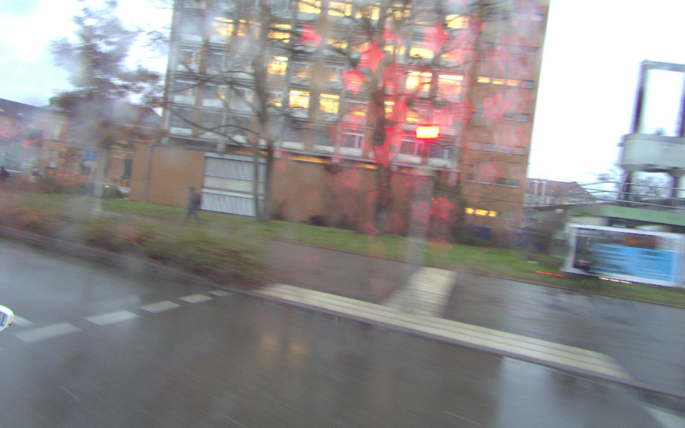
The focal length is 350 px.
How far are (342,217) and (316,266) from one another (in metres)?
18.6

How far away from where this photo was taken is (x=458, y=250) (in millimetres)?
17834

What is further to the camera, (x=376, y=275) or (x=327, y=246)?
(x=327, y=246)

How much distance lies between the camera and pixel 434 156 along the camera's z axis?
228 inches

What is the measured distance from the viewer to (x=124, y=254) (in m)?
7.89

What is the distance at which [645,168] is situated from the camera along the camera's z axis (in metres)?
18.7

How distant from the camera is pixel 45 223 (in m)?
9.28

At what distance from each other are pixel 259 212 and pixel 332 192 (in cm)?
746

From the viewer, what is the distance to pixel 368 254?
12699 mm

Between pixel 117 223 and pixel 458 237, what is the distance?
63.9ft

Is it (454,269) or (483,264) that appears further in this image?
(483,264)

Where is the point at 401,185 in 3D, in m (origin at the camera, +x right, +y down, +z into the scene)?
(4.45, -2.86, 27.34)

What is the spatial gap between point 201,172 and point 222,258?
2464 centimetres

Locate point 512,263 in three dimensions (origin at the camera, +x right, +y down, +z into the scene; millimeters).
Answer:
(6840, 1565, 14270)

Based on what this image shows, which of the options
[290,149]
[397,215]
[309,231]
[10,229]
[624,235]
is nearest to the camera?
[10,229]

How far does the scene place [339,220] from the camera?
2534cm

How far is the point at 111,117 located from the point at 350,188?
64.5 feet

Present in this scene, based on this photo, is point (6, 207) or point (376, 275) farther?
point (6, 207)

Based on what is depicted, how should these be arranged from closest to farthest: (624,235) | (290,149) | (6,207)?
(6,207), (624,235), (290,149)

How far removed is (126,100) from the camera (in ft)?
30.0

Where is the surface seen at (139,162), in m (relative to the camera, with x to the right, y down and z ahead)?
(-17.31, -4.98, 29.79)

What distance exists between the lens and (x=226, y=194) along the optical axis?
29.1 metres

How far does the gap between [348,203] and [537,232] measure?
12906 mm
